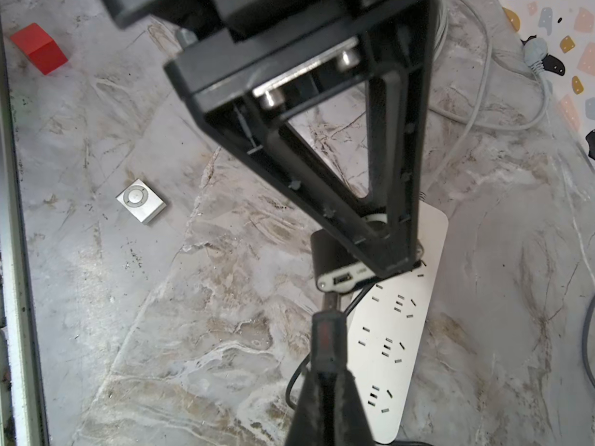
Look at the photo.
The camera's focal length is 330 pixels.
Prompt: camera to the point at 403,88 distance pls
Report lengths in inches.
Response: 3.2 in

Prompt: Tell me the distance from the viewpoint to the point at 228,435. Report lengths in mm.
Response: 314 mm

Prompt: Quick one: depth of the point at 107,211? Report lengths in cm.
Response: 35.5 cm

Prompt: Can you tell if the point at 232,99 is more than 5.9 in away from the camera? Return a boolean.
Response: false

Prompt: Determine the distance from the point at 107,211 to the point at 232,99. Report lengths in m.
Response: 0.330 m

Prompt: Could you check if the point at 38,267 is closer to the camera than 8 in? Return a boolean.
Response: false

